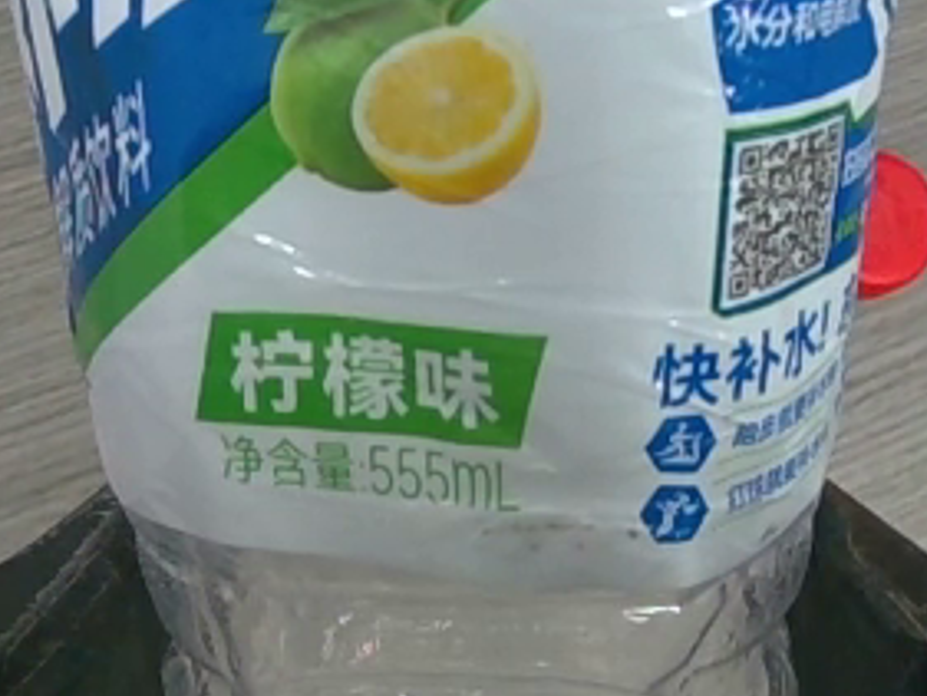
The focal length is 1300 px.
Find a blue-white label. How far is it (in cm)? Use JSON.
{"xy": [443, 31], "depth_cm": 8.0}
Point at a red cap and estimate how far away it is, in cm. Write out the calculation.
Pixel: (895, 222)
Opposite edges: (896, 292), (911, 164)
Size in pixels = sqrt((911 - 896)^2 + (292 - 164)^2) = 129 px
Physical size ≈ 2.8 cm
Distance from the camera = focal length * physical size / size in pixels = 1300 * 2.8 / 129 = 28.2 cm
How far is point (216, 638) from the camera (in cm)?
10.7
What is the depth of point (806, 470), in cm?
10.2
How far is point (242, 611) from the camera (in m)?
0.104
